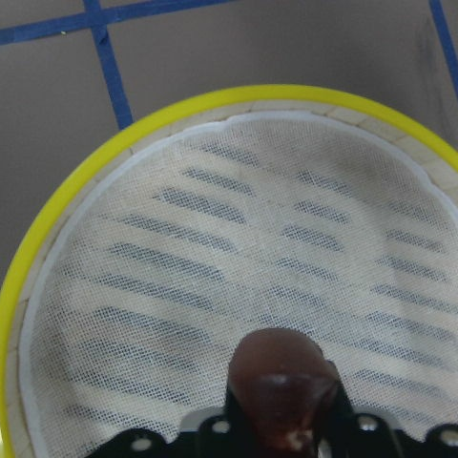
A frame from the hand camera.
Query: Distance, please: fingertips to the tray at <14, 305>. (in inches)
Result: 4.0
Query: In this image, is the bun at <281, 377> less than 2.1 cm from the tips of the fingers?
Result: no
